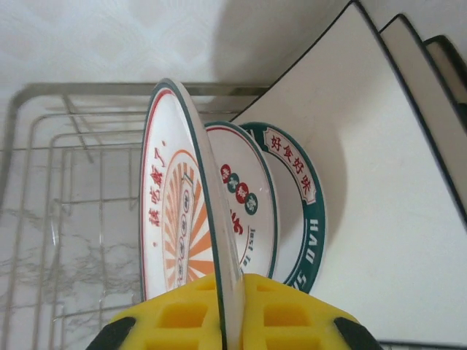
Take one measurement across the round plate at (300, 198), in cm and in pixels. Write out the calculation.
Physical span ~ 12.4 cm
Edges: (274, 127), (309, 290)
Span in pixels = sqrt((309 - 274)**2 + (290 - 127)**2) = 167 px
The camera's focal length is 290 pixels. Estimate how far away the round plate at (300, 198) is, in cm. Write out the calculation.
Depth = focal length * physical span / span in pixels = 290 * 12.4 / 167 = 21.5 cm
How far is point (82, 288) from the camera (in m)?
0.293
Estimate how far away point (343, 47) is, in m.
0.204
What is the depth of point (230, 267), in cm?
6.5
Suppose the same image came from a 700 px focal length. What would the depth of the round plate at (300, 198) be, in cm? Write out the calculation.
Depth = focal length * physical span / span in pixels = 700 * 12.4 / 167 = 52.0 cm
